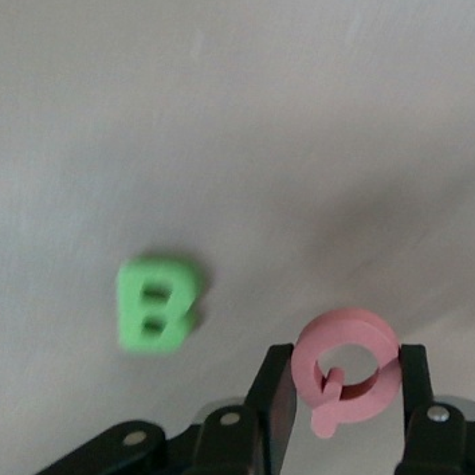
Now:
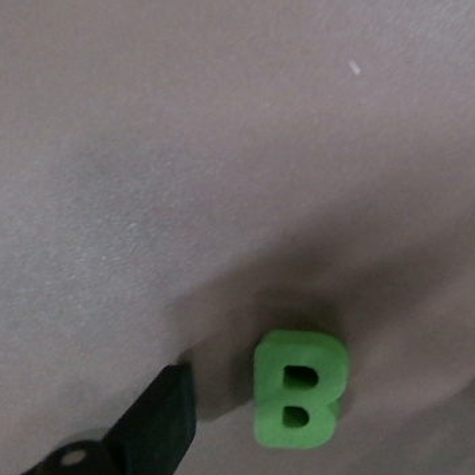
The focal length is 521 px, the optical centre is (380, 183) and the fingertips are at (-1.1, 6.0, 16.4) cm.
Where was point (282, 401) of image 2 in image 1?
[141, 314]
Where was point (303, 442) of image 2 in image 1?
[160, 346]
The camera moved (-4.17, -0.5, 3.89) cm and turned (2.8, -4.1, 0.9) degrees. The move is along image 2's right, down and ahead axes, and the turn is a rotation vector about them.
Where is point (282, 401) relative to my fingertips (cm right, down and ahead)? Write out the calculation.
Match in image 1: (141, 314)
Lens distortion: small
Corrected for the turn = (141, 314) rotated by (-2.8, 4.1, -0.9) degrees = (184, 341)
Parallax in x = 184 - 282 = -98 px
Pixels from centre = 184 - 380 = -196 px
Depth = (focal length · move right - pixels from centre · move ahead) / parallax = (521 · (-4.17) - (-196) · 3.89) / (-98) = (-2172.57 - (-762.44)) / (-98) = -1410.13 / (-98) = 14.4 cm
Right of the camera = (x - centre x) · depth / focal length = (282 - 380) · 14.4 / 521 = -2.7 cm
Down from the camera = (y - centre y) · depth / focal length = (401 - 183) · 14.4 / 521 = 6.0 cm
Offset = (right, down, depth) - fingertips = (-2.7, 6.0, 14.4) - (-1.1, 6.0, 16.4) = (-1.6, 0.0, -2.0) cm
Would closing now pinch that exact spot? yes
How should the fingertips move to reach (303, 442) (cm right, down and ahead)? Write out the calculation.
Match in image 1: (160, 346)
Lens distortion: small
Corrected for the turn = (160, 346) rotated by (-2.8, 4.1, -0.9) degrees = (202, 373)
Parallax in x = 202 - 303 = -101 px
Pixels from centre = 202 - 380 = -178 px
Depth = (focal length · move right - pixels from centre · move ahead) / parallax = (521 · (-4.17) - (-178) · 3.89) / (-101) = (-2172.57 - (-692.42)) / (-101) = -1480.15 / (-101) = 14.7 cm
Right of the camera = (x - centre x) · depth / focal length = (303 - 380) · 14.7 / 521 = -2.2 cm
Down from the camera = (y - centre y) · depth / focal length = (442 - 183) · 14.7 / 521 = 7.3 cm
Offset = (right, down, depth) - fingertips = (-2.2, 7.3, 14.7) - (-1.1, 6.0, 16.4) = (-1.1, 1.3, -1.7) cm
Would closing now pinch that exact spot? maybe
